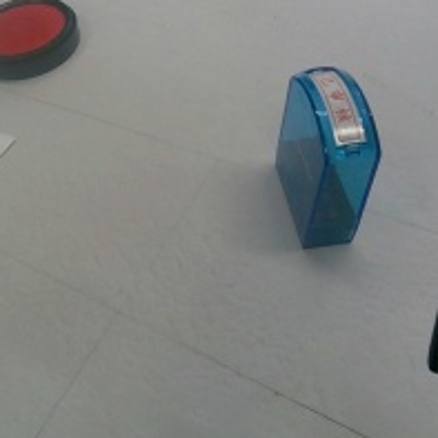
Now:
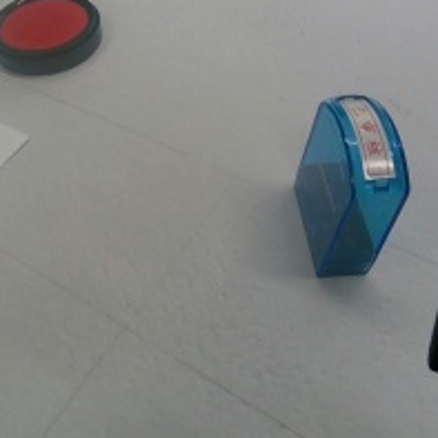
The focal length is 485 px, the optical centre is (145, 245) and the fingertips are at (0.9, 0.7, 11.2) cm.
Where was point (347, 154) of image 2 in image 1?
[319, 125]
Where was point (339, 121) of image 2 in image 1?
[308, 93]
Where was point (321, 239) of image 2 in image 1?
[303, 211]
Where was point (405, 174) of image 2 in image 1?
[376, 138]
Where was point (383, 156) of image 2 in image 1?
[352, 122]
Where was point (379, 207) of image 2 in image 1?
[353, 174]
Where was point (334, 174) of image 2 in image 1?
[309, 147]
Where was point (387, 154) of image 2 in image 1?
[356, 120]
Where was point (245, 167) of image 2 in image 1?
[227, 151]
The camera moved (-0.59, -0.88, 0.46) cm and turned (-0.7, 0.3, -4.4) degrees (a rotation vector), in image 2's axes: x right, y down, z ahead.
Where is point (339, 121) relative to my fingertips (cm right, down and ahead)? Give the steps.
In image 1: (308, 93)
Lens distortion: small
Without the rotation = (308, 93) rotated by (0.7, -0.3, 4.4) degrees = (317, 100)
Parallax in x = 317 - 339 = -22 px
Pixels from centre = 317 - 145 = 172 px
Depth = (focal length * move right - pixels from centre * move ahead) / parallax = (485 * (-0.59) - 172 * 0.46) / (-22) = (-286.15 - 79.12) / (-22) = -365.27 / (-22) = 16.6 cm
Right of the camera = (x - centre x) * depth / focal length = (339 - 145) * 16.6 / 485 = 6.6 cm
Down from the camera = (y - centre y) * depth / focal length = (121 - 245) * 16.6 / 485 = -4.2 cm
From the fingertips = (right, down, depth) - fingertips = (6.6, -4.2, 16.6) - (0.9, 0.7, 11.2) = (5.7, -4.9, 5.4) cm
Between the fingers? no
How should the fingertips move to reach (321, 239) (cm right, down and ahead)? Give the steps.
In image 1: (303, 211)
Lens distortion: small
Without the rotation = (303, 211) rotated by (0.7, -0.3, 4.4) degrees = (303, 217)
Parallax in y = 217 - 239 = -22 px
Pixels from centre = 217 - 245 = -28 px
Depth = (focal length * move down - pixels from centre * move ahead) / parallax = (485 * (-0.88) - (-28) * 0.46) / (-22) = (-426.8 - (-12.88)) / (-22) = -413.92 / (-22) = 18.8 cm
Right of the camera = (x - centre x) * depth / focal length = (321 - 145) * 18.8 / 485 = 6.8 cm
Down from the camera = (y - centre y) * depth / focal length = (239 - 245) * 18.8 / 485 = -0.2 cm
From the fingertips = (right, down, depth) - fingertips = (6.8, -0.2, 18.8) - (0.9, 0.7, 11.2) = (5.9, -0.9, 7.6) cm
Between the fingers? no
